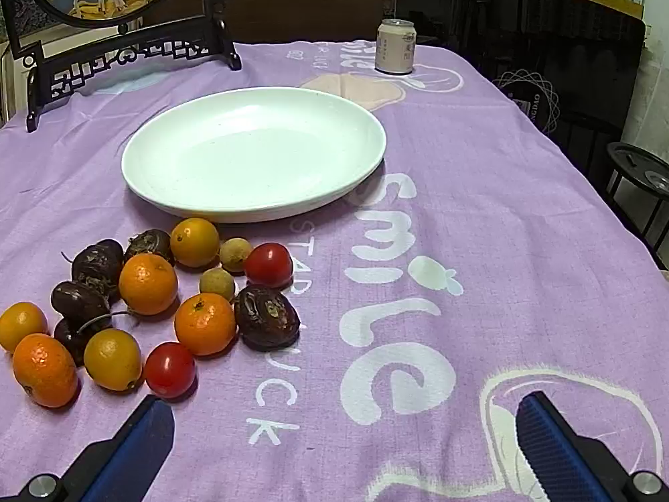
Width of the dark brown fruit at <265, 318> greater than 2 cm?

yes

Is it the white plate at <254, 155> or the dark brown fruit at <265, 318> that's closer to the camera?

the dark brown fruit

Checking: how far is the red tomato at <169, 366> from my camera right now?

20.6 cm

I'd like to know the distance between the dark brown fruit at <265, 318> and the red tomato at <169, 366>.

6.2 cm

